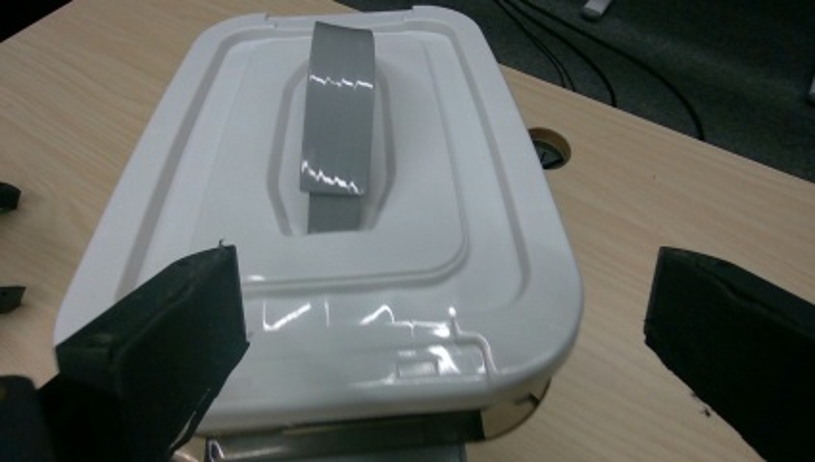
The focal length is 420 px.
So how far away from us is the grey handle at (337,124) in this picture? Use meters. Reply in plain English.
Around 0.179 meters.

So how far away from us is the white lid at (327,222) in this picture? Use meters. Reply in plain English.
Around 0.181 meters.

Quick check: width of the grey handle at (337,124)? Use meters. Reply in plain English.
Something like 0.028 meters.

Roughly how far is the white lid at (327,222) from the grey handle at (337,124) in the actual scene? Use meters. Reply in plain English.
The distance is about 0.042 meters.

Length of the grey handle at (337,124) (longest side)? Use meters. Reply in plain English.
I make the grey handle at (337,124) about 0.095 meters.

